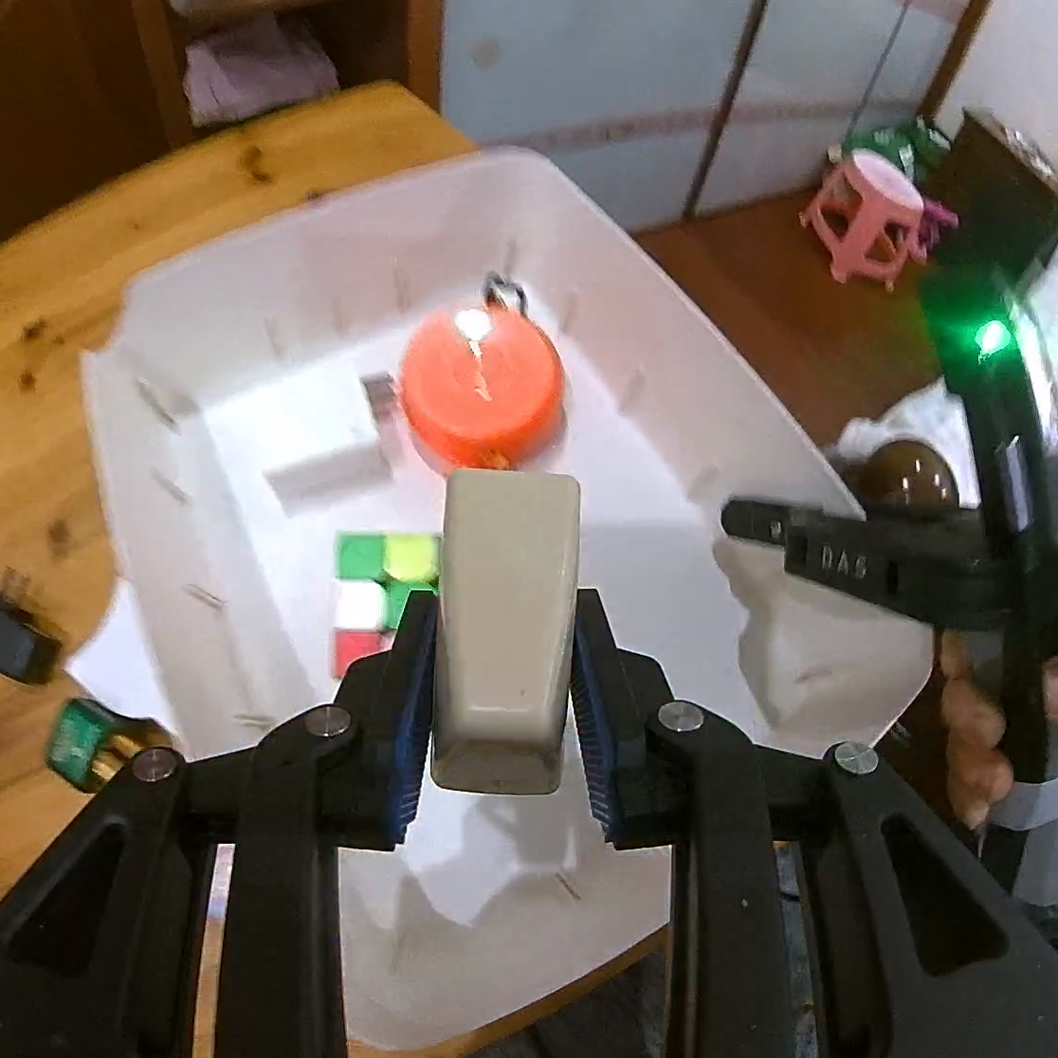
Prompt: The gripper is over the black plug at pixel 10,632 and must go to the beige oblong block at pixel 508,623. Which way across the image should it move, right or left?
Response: right

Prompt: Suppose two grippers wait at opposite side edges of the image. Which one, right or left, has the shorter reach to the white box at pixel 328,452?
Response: left

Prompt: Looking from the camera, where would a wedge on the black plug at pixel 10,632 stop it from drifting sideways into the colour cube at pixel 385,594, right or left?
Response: right

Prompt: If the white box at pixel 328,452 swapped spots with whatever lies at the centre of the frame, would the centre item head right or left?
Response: left

